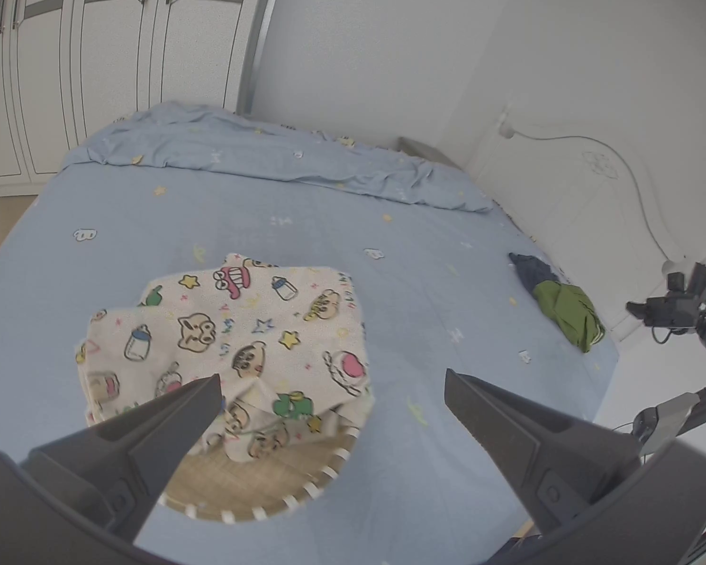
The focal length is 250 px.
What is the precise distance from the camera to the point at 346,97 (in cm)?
139.4

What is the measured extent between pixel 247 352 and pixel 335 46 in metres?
1.736

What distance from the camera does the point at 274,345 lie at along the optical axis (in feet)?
0.879

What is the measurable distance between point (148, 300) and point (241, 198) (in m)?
0.392

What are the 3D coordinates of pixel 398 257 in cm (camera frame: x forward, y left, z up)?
(60.4, -11.2, 6.1)

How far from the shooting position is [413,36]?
1.147 meters

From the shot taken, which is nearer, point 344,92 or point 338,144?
point 338,144

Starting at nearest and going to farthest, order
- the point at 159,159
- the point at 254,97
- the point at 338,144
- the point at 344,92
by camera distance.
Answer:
1. the point at 159,159
2. the point at 338,144
3. the point at 254,97
4. the point at 344,92

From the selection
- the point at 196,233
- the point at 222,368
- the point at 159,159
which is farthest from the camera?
the point at 159,159

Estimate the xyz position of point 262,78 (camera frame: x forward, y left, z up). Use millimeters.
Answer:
(1130, 540, 1235)

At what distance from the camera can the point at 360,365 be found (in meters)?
0.259

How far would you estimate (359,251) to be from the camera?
0.564 m

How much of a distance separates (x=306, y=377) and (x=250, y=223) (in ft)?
1.201

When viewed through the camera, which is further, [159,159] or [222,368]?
[159,159]

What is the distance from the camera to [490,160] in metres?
1.411

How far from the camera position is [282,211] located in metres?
0.559

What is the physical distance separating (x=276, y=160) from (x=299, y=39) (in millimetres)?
1116

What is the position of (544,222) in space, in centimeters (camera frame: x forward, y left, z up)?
(115.3, -107.3, 30.5)

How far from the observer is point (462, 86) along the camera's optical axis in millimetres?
1504

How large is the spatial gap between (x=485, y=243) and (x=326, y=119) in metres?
1.344

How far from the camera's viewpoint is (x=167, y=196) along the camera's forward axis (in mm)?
446

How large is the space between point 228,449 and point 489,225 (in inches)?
47.74
